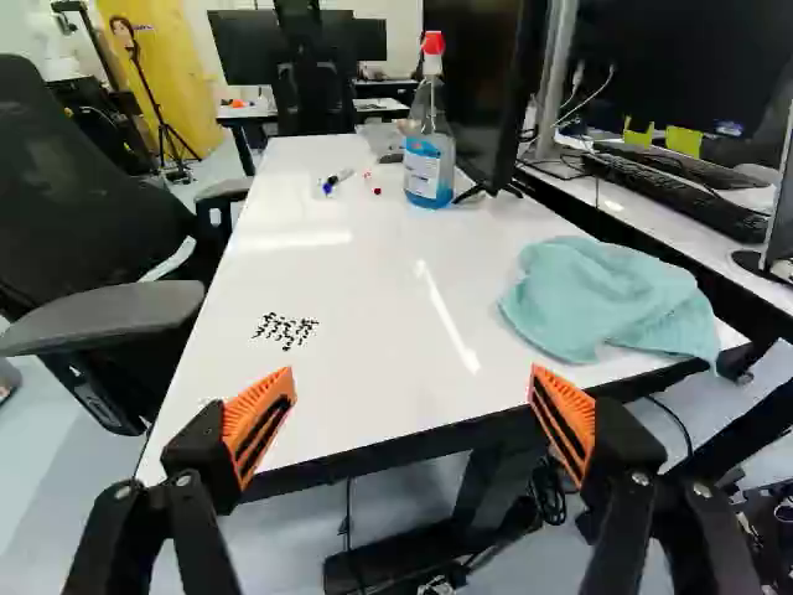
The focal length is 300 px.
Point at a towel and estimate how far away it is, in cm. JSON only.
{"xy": [607, 301], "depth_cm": 32.7}
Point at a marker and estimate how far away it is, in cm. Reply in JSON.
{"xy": [336, 182], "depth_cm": 69.5}
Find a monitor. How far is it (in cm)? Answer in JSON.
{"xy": [486, 87], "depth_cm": 49.6}
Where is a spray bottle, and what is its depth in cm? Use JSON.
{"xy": [430, 138], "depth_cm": 52.7}
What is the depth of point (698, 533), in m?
0.087
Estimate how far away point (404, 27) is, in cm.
442.1
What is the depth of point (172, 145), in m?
3.311
